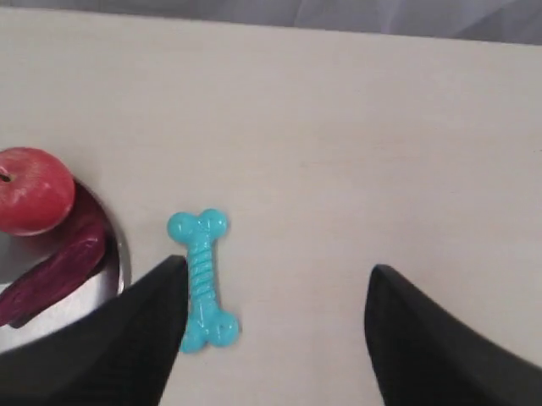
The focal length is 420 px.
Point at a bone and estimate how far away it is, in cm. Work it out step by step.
Location: (201, 277)
Endpoints: (196, 215), (210, 344)
Span in pixels = √((210 − 196)² + (344 − 215)²) = 130 px
True span ≈ 12.5 cm
Depth = focal length × true span ÷ span in pixels = 420 × 12.5 ÷ 130 = 40.4 cm
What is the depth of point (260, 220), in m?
0.457
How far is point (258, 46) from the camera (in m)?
0.553
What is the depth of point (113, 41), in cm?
52.8
